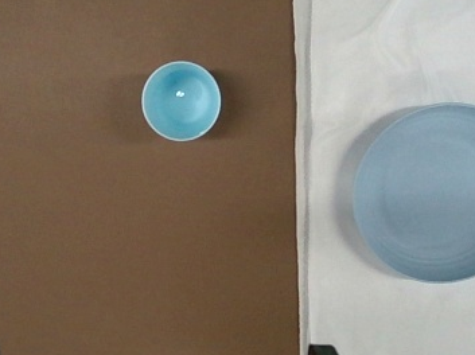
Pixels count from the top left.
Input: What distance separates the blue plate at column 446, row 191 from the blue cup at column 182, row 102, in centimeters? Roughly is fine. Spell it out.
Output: Thirty centimetres
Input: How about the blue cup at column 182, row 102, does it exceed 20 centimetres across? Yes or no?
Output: No
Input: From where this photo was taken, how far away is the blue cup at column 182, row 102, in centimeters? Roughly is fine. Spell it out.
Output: Fifty-seven centimetres
